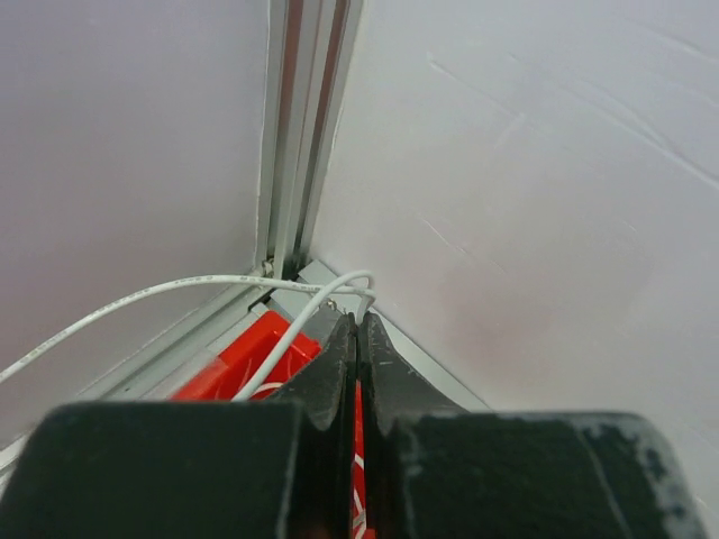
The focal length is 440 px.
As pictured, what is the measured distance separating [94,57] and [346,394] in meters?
0.155

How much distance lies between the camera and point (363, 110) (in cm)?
23.6

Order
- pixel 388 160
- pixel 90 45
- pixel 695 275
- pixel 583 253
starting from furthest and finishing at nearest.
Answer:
pixel 388 160, pixel 583 253, pixel 695 275, pixel 90 45

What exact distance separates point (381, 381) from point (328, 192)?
0.716 ft

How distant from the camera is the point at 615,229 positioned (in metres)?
0.183

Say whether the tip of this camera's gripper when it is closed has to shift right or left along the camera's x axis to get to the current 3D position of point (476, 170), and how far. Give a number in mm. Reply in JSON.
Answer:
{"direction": "right", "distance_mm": 55}

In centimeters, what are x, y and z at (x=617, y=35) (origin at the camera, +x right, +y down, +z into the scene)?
(8.5, -7.9, 14.7)

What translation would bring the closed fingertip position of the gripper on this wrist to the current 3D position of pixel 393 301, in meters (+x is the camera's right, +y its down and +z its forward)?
(0.022, 0.002, 0.163)

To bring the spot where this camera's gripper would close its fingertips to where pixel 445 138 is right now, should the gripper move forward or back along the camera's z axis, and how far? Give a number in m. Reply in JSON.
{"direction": "forward", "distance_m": 0.063}

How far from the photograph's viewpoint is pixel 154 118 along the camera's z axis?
0.632 ft

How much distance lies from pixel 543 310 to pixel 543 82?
0.114 meters

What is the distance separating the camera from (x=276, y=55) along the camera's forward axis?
21.5 centimetres

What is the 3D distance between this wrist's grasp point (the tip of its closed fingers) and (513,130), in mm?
110

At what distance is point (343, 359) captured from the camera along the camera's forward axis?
4.07 inches

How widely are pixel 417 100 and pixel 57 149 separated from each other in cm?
15.3

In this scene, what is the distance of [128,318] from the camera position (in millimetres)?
273

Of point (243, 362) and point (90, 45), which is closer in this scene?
point (90, 45)

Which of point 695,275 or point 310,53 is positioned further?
point 310,53

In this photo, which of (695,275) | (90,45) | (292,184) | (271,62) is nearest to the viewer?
(90,45)

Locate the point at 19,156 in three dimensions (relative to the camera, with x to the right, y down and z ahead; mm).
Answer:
(-126, -41, 158)

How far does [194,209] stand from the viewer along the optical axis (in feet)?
0.838

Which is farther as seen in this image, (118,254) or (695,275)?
(118,254)

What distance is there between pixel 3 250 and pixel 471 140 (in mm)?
204

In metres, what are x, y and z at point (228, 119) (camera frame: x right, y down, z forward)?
(-0.072, -0.079, 0.229)

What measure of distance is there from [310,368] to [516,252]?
0.507 feet

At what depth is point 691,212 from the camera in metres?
0.161

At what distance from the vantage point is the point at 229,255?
0.319 m
